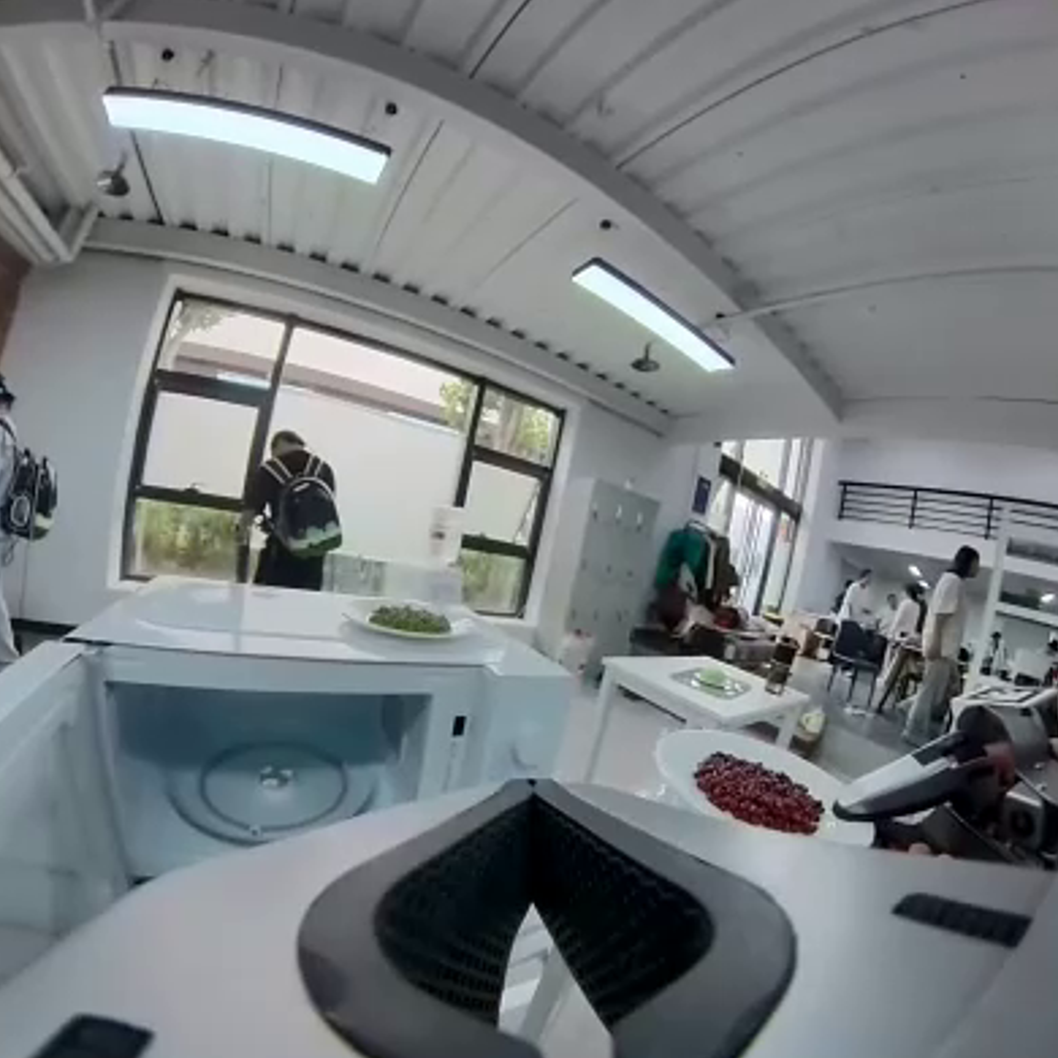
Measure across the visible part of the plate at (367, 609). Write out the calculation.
Real size ≈ 14.6 cm
Edges: (348, 614), (472, 625)
Size in pixels = √((472 − 348)² + (625 − 614)²) = 124 px
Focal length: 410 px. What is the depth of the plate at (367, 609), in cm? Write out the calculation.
Distance from the camera = focal length × real size ÷ size in pixels = 410 × 14.6 ÷ 124 = 48.3 cm
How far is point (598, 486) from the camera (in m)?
3.505
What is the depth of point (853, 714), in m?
2.886
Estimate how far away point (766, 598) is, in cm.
587.2
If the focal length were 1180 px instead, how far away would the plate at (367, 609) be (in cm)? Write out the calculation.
Distance from the camera = focal length × real size ÷ size in pixels = 1180 × 14.6 ÷ 124 = 138.9 cm
